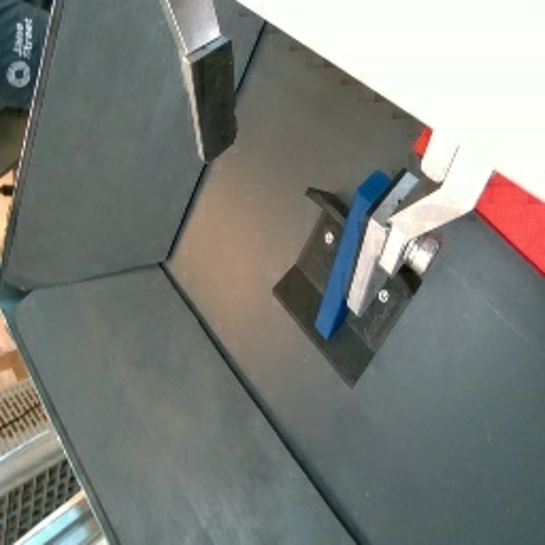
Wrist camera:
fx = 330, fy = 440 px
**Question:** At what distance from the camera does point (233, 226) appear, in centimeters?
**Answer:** 45.2 centimeters

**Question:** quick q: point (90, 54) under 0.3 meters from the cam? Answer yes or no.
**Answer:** no

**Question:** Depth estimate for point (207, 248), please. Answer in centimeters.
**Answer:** 47.7 centimeters

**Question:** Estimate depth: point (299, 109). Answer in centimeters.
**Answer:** 39.3 centimeters

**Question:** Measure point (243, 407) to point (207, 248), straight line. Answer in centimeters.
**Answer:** 17.4 centimeters

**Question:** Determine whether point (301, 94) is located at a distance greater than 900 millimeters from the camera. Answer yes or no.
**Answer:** no

